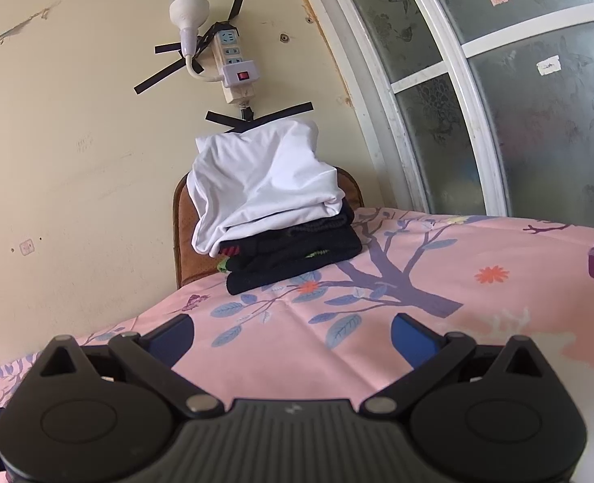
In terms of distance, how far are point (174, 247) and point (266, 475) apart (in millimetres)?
549

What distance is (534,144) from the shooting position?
33.6cm

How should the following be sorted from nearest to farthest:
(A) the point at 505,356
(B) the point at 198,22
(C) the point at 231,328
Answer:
(A) the point at 505,356, (C) the point at 231,328, (B) the point at 198,22

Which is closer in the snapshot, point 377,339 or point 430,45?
point 377,339

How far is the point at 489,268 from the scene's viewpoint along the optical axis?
0.25 metres

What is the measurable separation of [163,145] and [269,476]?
577 millimetres

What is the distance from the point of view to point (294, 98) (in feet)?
1.98

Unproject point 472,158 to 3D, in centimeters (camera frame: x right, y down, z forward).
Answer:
(33.2, -15.7, 48.7)

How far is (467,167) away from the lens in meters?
0.51

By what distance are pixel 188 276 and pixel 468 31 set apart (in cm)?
65.9

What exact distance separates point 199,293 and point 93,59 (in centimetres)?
52.5

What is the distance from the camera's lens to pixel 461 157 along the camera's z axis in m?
0.51

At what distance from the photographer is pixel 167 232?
1.739 ft

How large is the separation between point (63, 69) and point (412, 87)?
0.73 metres

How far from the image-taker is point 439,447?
0.04 m

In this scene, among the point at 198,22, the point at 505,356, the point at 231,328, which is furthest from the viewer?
the point at 198,22

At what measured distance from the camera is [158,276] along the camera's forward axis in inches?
20.90

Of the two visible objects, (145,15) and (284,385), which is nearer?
(284,385)

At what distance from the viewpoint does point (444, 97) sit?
0.48 metres

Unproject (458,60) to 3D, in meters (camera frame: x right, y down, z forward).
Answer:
(0.260, -0.289, 0.369)

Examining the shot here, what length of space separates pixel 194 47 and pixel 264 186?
0.30m

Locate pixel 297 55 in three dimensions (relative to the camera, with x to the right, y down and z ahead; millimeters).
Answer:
(1, -423, 595)
